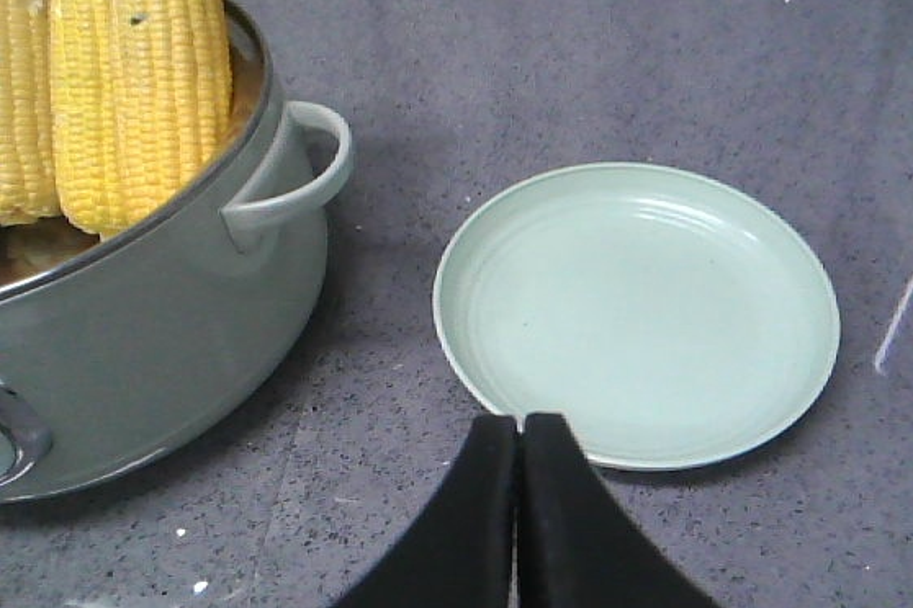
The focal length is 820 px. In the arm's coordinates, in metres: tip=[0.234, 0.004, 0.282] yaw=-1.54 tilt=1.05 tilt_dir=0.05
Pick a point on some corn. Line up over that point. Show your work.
Corn: at (141, 61)
Going straight down, the gripper lands: below the picture
Offset right in the picture ≈ -0.155 m
Offset up in the picture ≈ 0.224 m
Picture right, in the arm's axes = (cos(yaw), sin(yaw)) = (cos(-1.54), sin(-1.54)) = (0.031, -1.000)
Picture up, in the arm's axes = (-sin(yaw), cos(yaw)) = (1.000, 0.031)
Move = offset right × picture right + offset up × picture up = -0.155 × (0.031, -1.000) + 0.224 × (1.000, 0.031) = (0.219, 0.162) m
Goal = tip + move = (0.234, 0.004) + (0.219, 0.162) = (0.453, 0.166) m
Length of the move = √(0.219² + 0.162²) = 0.272 m
Already lined up (within 0.02 m)? 0.272 ≥ 0.02, so no
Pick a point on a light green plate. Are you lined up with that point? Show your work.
Light green plate: at (640, 301)
Going straight down, the gripper lands: below the picture
Offset right in the picture ≈ 0.058 m
Offset up in the picture ≈ 0.200 m
Picture right, in the arm's axes = (cos(yaw), sin(yaw)) = (cos(-1.54), sin(-1.54)) = (0.031, -1.000)
Picture up, in the arm's axes = (-sin(yaw), cos(yaw)) = (1.000, 0.031)
Move = offset right × picture right + offset up × picture up = 0.058 × (0.031, -1.000) + 0.200 × (1.000, 0.031) = (0.202, -0.052) m
Goal = tip + move = (0.234, 0.004) + (0.202, -0.052) = (0.436, -0.048) m
Length of the move = √(0.202² + (-0.052)²) = 0.209 m
Lined up (within 0.02 m)? 0.209 ≥ 0.02, so no
